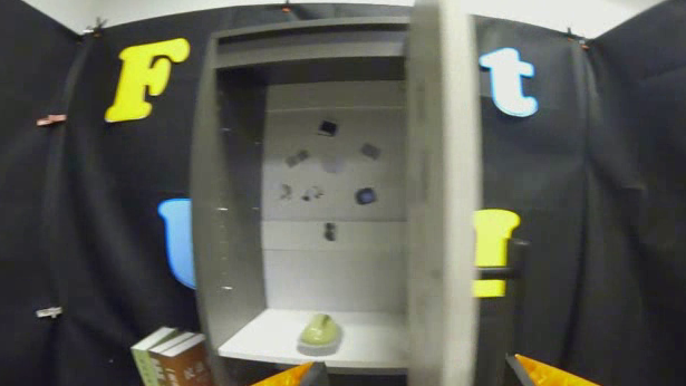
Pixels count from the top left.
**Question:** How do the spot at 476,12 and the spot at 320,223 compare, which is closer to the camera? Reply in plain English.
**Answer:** For the spot at 476,12 versus the spot at 320,223, closer to the camera is the spot at 320,223.

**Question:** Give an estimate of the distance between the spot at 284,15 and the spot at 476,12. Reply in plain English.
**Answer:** The actual distance between the spot at 284,15 and the spot at 476,12 is close to 22.8 inches.

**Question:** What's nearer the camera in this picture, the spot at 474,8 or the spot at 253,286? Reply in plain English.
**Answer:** Weighing the spot at 474,8 against the spot at 253,286 for camera distance, the nearer is the spot at 253,286.

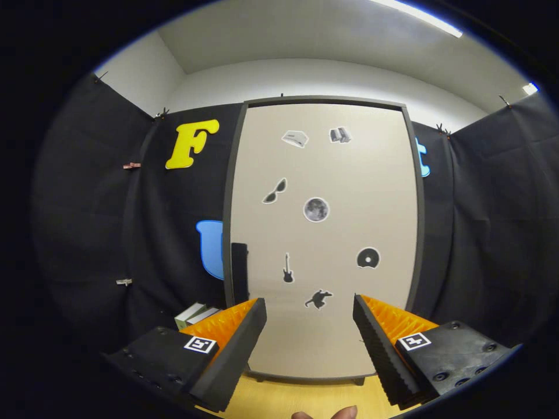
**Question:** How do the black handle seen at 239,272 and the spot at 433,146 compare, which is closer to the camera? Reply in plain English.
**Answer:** For the black handle seen at 239,272 versus the spot at 433,146, closer to the camera is the black handle seen at 239,272.

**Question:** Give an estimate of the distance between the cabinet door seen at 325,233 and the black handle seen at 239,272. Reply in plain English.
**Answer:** The actual distance between the cabinet door seen at 325,233 and the black handle seen at 239,272 is close to 7.1 inches.

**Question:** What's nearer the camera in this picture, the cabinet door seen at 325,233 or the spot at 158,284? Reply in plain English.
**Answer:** Weighing the cabinet door seen at 325,233 against the spot at 158,284 for camera distance, the nearer is the cabinet door seen at 325,233.

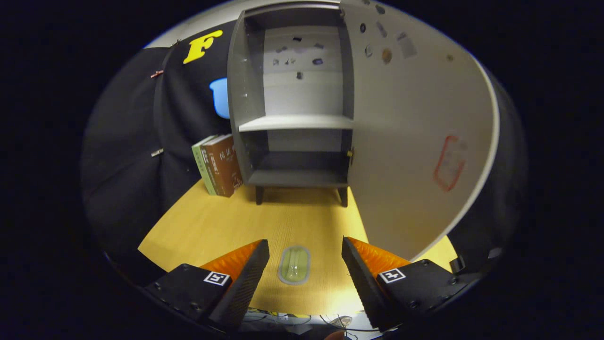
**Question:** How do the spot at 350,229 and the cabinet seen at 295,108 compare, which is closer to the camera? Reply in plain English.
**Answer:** For the spot at 350,229 versus the cabinet seen at 295,108, closer to the camera is the spot at 350,229.

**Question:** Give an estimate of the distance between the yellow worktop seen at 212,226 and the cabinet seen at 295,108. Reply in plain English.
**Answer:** The actual distance between the yellow worktop seen at 212,226 and the cabinet seen at 295,108 is close to 25.2 inches.

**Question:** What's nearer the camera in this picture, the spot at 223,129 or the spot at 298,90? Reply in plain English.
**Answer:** Weighing the spot at 223,129 against the spot at 298,90 for camera distance, the nearer is the spot at 298,90.

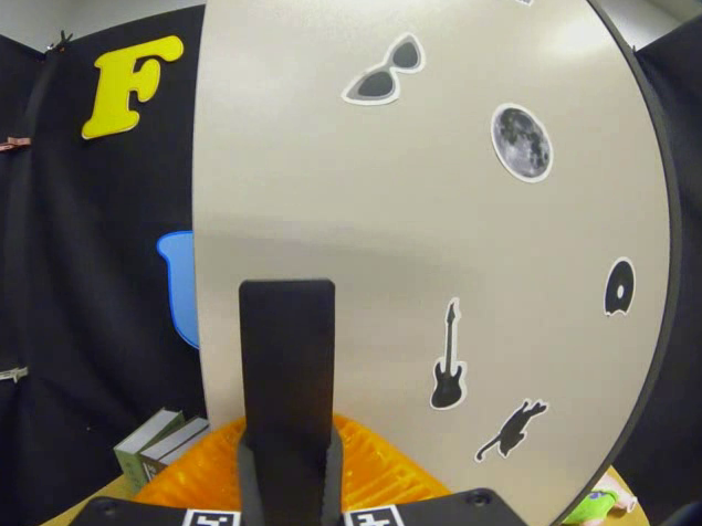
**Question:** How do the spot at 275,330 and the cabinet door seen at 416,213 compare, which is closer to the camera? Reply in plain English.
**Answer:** For the spot at 275,330 versus the cabinet door seen at 416,213, closer to the camera is the spot at 275,330.

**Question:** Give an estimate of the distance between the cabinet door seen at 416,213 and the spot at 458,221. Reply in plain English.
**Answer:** The actual distance between the cabinet door seen at 416,213 and the spot at 458,221 is close to 0.8 inches.

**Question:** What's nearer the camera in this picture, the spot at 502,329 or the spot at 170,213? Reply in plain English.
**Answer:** Weighing the spot at 502,329 against the spot at 170,213 for camera distance, the nearer is the spot at 502,329.

